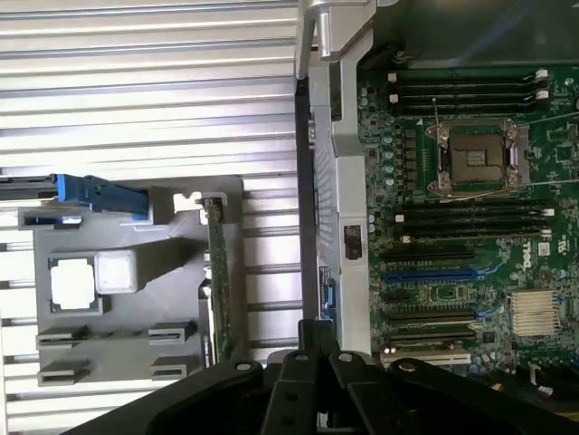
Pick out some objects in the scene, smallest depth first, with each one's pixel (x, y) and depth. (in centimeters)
- blue plastic bracket: [97, 194], 24.2 cm
- black RAM slot: [527, 80], 34.8 cm
- black RAM slot: [528, 232], 34.9 cm
- black RAM slot: [517, 224], 35.0 cm
- black RAM slot: [398, 110], 35.1 cm
- silver heatsink: [535, 313], 35.1 cm
- black RAM slot: [425, 254], 35.2 cm
- black RAM slot: [514, 203], 35.2 cm
- black RAM slot: [442, 89], 35.3 cm
- green computer motherboard: [472, 175], 35.3 cm
- black RAM slot: [426, 99], 35.3 cm
- black RAM slot: [439, 216], 35.3 cm
- black RAM slot: [474, 221], 35.3 cm
- black RAM slot: [442, 333], 35.5 cm
- black RAM slot: [439, 315], 35.5 cm

